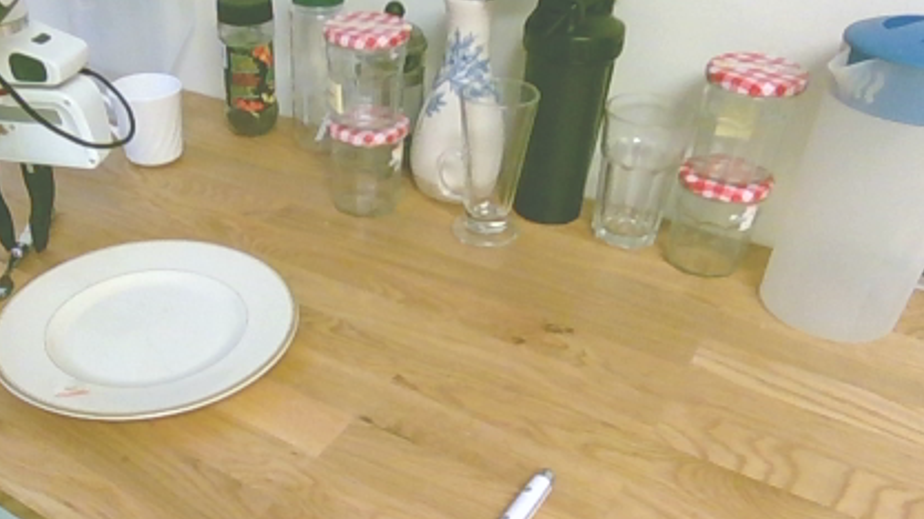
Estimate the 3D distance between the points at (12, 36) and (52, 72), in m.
0.047
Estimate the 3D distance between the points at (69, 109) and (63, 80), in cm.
2.4
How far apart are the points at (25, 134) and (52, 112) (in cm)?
3.6
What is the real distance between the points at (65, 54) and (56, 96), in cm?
3.5
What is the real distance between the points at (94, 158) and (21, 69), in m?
0.092
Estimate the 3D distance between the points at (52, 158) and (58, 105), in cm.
5.3
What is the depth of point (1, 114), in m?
0.770
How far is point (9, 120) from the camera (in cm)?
76.9
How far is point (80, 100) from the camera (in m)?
0.744
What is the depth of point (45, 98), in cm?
74.2
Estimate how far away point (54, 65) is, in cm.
71.7
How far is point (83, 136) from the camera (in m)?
0.758
